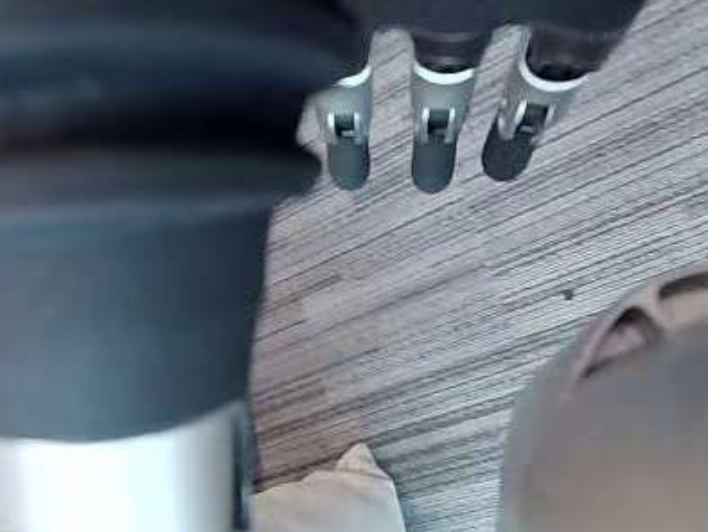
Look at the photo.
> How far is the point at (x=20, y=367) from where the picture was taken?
6 cm
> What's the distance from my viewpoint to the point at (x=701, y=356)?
9 cm
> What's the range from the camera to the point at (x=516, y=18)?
9 cm
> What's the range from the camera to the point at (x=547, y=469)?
10 cm
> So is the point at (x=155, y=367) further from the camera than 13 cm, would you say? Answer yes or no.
no
